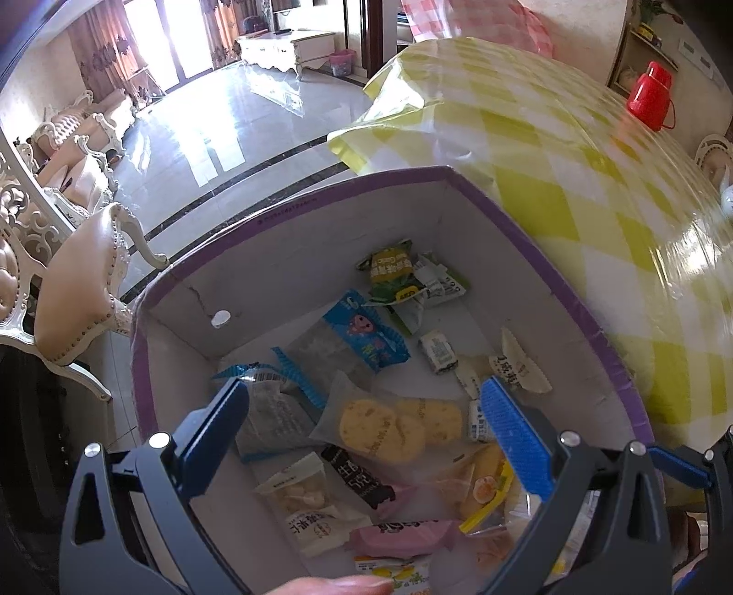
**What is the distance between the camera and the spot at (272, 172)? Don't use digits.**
One hundred forty centimetres.

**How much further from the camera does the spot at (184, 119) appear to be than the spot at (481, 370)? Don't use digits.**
One hundred seventy-six centimetres.

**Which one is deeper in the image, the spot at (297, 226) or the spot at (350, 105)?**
The spot at (350, 105).

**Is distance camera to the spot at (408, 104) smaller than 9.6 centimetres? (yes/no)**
No.

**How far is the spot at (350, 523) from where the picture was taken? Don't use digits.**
Sixteen centimetres.

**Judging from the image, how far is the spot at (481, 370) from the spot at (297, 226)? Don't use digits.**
Eighteen centimetres.

